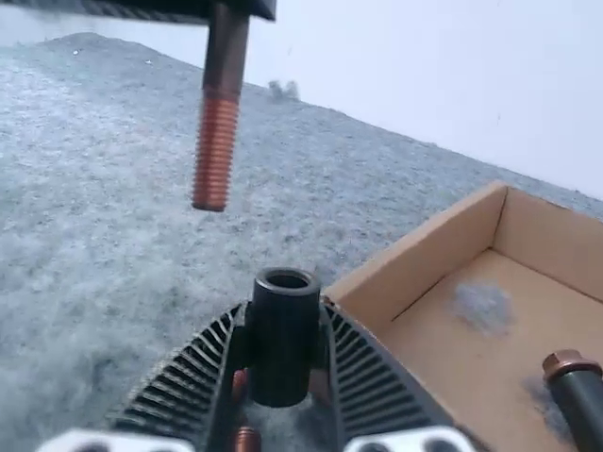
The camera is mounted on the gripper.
nearest pick (the spot at pixel 54,233, the black sleeve located at 282,332)	the black sleeve located at 282,332
the spot at pixel 459,332 or the spot at pixel 87,211 nearer camera	the spot at pixel 459,332
the spot at pixel 348,115 depth (from camera)	43 centimetres
